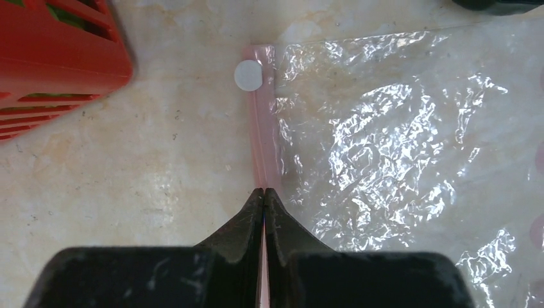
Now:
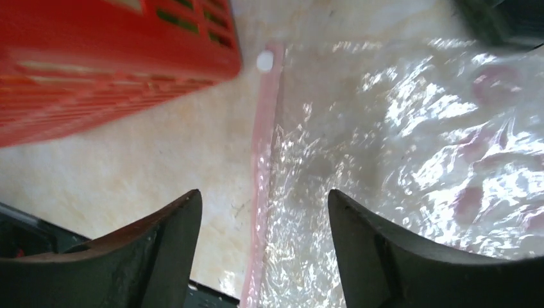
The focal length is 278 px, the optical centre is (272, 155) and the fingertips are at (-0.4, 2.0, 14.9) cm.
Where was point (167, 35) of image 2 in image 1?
out of view
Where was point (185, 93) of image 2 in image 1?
[48, 118]
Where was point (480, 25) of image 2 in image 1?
out of view
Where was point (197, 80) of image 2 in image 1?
[53, 93]
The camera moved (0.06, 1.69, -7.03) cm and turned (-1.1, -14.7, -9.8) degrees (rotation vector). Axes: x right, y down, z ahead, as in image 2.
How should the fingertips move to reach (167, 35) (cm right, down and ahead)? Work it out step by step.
Same point in image 1: out of view, so can't triangulate
Depth by eye ~ 14.0 cm
Right of the camera = (x - centre x) * depth / focal length = (167 - 272) * 14.0 / 278 = -5.3 cm
Down from the camera = (y - centre y) * depth / focal length = (35 - 155) * 14.0 / 278 = -6.0 cm
Offset = (right, down, depth) - fingertips = (-5.3, -6.0, 14.0) - (-0.4, 2.0, 14.9) = (-4.9, -8.0, -0.9) cm
Between the fingers? no
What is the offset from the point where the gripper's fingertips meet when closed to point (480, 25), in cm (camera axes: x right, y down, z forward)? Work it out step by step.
Same point in image 1: out of view, so can't triangulate
Depth by eye ~ 15.7 cm
Right of the camera ~ 11.9 cm
Down from the camera ~ -7.4 cm
Offset = (right, down, depth) - fingertips = (11.9, -7.4, 15.7) - (-0.4, 2.0, 14.9) = (12.3, -9.4, 0.8) cm
Between the fingers? no
